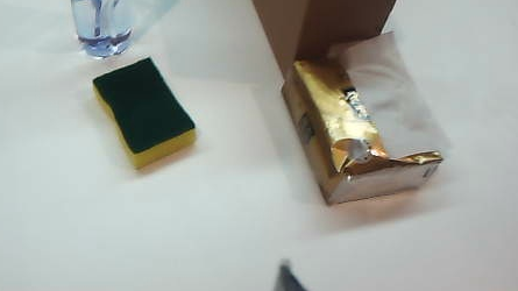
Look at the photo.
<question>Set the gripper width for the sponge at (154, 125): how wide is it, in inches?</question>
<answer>~2.6 in</answer>
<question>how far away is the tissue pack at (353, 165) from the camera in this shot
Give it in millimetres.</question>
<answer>~470 mm</answer>
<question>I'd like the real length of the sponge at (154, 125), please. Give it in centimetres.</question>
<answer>~10.6 cm</answer>
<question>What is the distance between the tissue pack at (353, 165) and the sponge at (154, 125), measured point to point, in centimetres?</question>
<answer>~19.0 cm</answer>
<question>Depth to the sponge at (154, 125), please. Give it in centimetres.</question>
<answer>~52.3 cm</answer>
